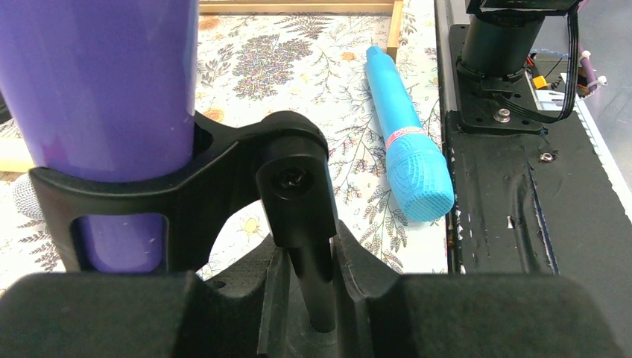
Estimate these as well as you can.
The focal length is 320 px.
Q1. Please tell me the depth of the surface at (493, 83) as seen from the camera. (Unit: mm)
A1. I'd say 321 mm.

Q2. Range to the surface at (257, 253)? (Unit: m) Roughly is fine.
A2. It's about 0.10 m away.

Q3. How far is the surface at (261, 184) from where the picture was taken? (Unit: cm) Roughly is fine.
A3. Roughly 8 cm.

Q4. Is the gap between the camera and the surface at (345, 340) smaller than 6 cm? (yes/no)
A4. no

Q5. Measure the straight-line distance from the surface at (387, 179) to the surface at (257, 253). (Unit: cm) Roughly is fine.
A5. Roughly 17 cm in a straight line.

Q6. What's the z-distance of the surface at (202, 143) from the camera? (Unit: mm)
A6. It's 81 mm away.

